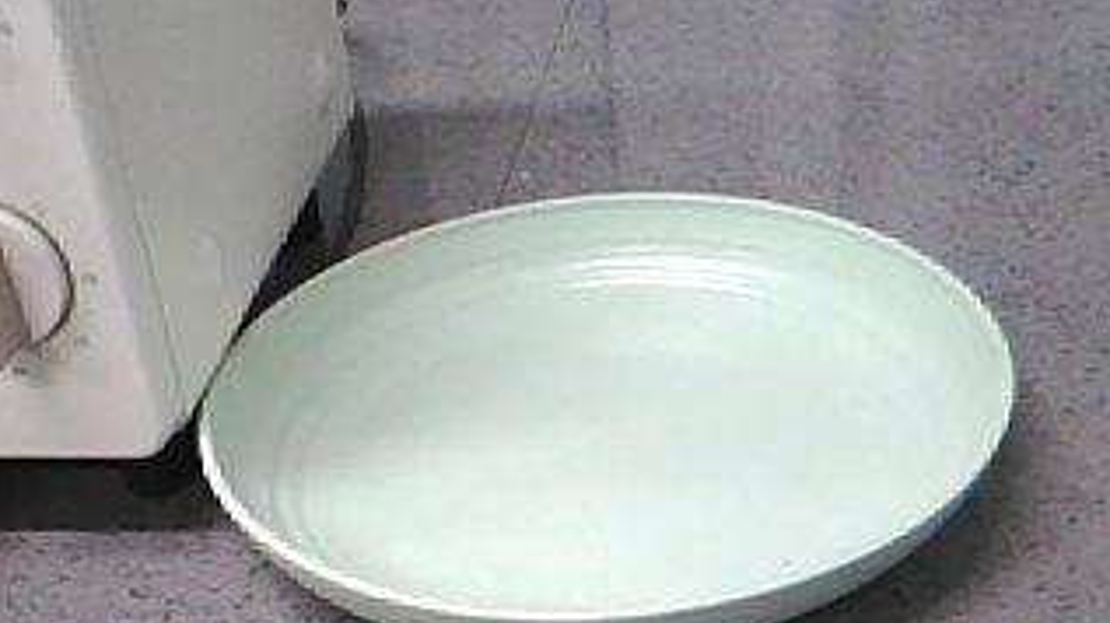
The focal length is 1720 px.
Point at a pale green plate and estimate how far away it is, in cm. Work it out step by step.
Position in the image: (863, 467)
Endpoints: (197, 425), (1010, 425)
Span in pixels = 1010 - 197 = 813 px
True span ≈ 18.8 cm
Depth = focal length * true span / span in pixels = 1720 * 18.8 / 813 = 39.8 cm
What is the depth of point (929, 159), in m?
0.559
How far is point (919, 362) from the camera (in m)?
0.433
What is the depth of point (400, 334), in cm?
47.9
